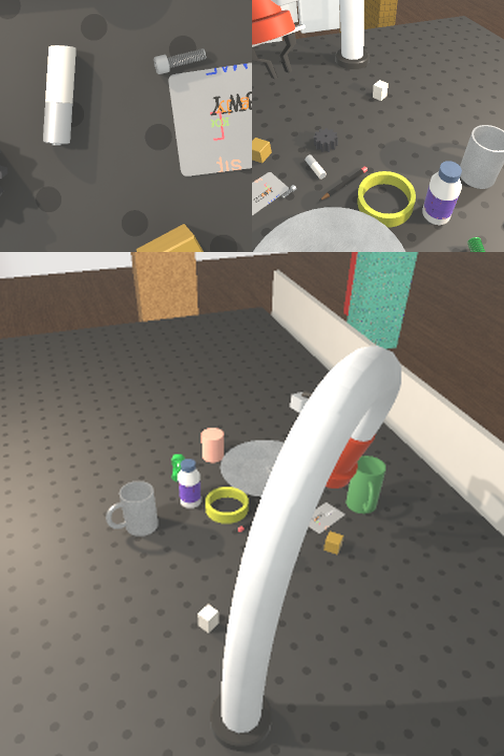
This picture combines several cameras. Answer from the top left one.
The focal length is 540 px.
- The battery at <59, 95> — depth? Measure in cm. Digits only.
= 27.6
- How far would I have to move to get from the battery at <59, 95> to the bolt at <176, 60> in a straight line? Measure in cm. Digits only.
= 6.3
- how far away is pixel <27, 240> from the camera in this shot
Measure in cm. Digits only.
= 29.1
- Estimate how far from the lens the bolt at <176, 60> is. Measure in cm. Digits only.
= 28.7
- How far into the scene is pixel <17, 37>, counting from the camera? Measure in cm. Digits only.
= 28.7
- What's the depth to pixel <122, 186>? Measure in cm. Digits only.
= 29.4
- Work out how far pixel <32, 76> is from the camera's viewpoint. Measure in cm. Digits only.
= 28.9
